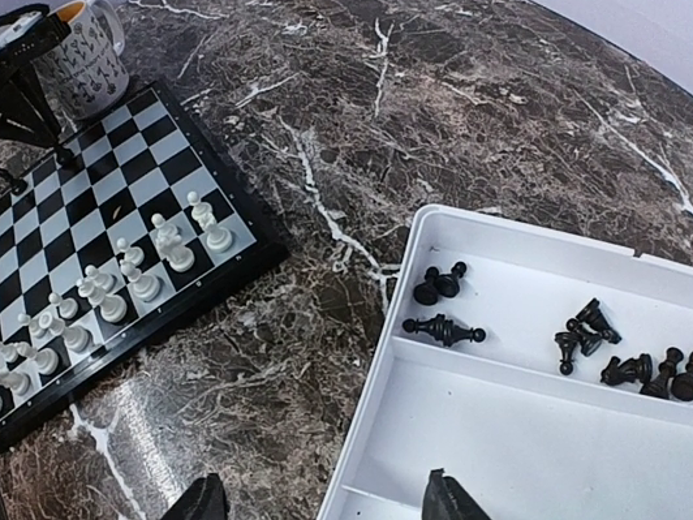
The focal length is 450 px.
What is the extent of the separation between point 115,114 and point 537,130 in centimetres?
40.5

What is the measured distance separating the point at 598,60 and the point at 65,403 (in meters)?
0.56

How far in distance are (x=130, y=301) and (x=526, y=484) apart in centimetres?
27.3

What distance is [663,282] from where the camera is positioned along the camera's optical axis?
227mm

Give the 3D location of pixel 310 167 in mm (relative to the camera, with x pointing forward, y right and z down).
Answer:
(343, -28, -72)

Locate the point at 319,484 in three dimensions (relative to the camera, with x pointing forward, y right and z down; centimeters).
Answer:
(22.5, -1.4, 12.3)

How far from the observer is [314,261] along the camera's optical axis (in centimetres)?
29.9

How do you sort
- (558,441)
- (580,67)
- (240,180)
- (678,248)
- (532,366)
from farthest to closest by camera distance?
(580,67), (240,180), (678,248), (532,366), (558,441)

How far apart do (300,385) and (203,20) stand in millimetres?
498

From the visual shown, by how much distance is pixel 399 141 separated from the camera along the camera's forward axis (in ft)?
1.13

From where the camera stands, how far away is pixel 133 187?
13.41 inches

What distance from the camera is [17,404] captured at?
25.2 centimetres

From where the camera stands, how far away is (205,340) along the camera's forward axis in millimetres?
279

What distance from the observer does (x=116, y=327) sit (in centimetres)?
27.4

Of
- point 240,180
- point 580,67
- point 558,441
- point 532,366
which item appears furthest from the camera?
point 580,67

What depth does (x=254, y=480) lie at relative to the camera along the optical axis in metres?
0.23

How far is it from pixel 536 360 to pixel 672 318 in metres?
0.10

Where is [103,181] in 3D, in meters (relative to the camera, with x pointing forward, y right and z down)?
(0.351, -0.214, -0.071)

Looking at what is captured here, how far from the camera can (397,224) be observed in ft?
1.00

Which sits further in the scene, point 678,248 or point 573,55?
point 573,55

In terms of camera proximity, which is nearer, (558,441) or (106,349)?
(558,441)

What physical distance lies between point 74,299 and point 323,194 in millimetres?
205

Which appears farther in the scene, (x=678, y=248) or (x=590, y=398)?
(x=678, y=248)
